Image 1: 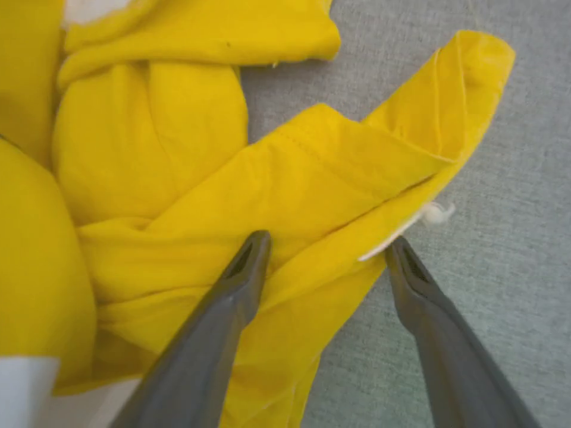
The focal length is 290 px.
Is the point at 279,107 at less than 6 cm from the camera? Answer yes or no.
No.

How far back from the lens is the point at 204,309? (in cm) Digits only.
7.3

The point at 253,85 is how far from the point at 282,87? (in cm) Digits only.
1.1

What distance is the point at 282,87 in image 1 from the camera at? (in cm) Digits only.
11.3

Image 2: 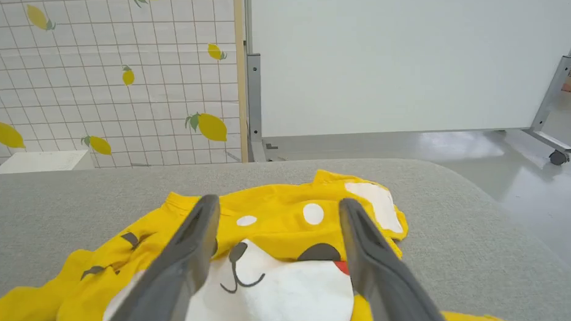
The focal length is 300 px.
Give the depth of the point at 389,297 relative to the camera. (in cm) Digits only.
6.8

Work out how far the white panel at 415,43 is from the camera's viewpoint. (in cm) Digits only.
101.8

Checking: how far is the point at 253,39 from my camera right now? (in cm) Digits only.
93.2

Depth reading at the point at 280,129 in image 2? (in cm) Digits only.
109.7

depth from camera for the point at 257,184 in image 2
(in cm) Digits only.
35.3

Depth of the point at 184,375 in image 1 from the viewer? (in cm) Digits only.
6.1

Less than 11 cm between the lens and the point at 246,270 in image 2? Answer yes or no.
No.

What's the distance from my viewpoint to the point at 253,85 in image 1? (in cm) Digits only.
11.4

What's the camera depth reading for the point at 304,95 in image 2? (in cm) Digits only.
104.8

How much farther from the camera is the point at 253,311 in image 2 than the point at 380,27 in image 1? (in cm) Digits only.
5.9

